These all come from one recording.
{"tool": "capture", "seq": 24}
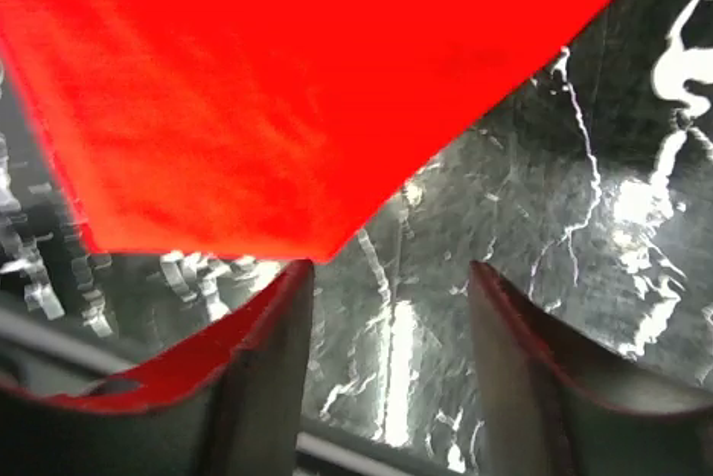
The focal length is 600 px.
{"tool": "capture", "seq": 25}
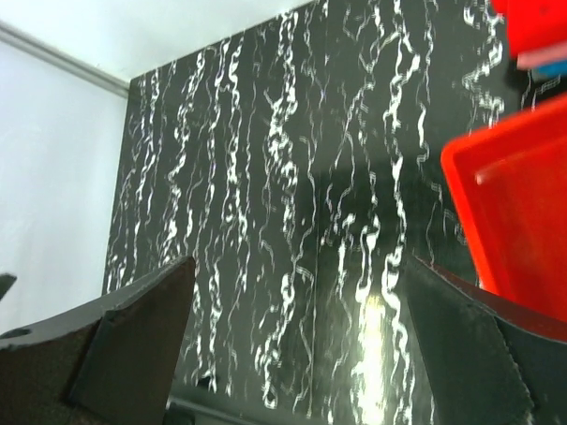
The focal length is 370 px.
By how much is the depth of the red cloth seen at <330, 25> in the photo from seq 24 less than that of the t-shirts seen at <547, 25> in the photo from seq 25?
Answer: 16.5 centimeters
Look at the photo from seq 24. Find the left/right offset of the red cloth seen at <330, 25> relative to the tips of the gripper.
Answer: 1.9 centimeters left
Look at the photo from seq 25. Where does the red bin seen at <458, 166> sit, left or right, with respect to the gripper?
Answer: right
